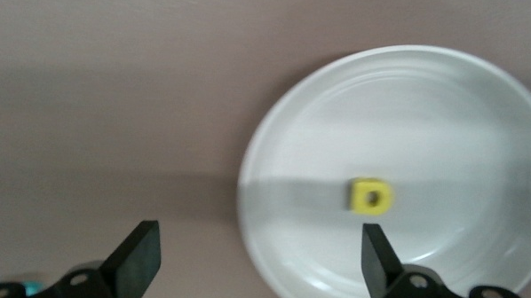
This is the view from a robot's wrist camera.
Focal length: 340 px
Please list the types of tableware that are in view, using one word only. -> Plate
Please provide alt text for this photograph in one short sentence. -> A small yellow piece with a hole rests on a white plate, with two black gripper fingers at the bottom edge.
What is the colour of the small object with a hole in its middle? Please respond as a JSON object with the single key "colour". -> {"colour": "yellow"}
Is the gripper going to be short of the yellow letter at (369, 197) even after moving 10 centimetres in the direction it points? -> no
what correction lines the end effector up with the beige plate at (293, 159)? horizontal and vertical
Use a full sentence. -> Pointing the fingers straight at the beige plate at (293, 159) calls for a shift of 1.6 centimetres right and 1.7 centimetres up.
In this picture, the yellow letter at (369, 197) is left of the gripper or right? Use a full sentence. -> Relative to the end effector, the yellow letter at (369, 197) falls on the right.
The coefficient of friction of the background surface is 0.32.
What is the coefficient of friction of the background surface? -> It is 0.32.
